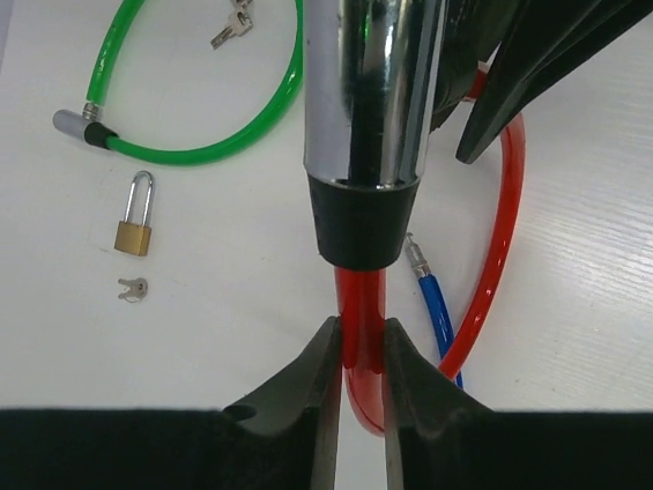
Q: Left or right: which way must the jaws travel to line up with the small brass padlock located at (x=132, y=238)?
A: left
B: right
A: A: left
Q: From the fingertips, how far forward (along the gripper axis) is the small brass padlock located at (x=132, y=238)?
A: 18.6 centimeters
B: 11.5 centimeters
C: 7.1 centimeters
A: A: 18.6 centimeters
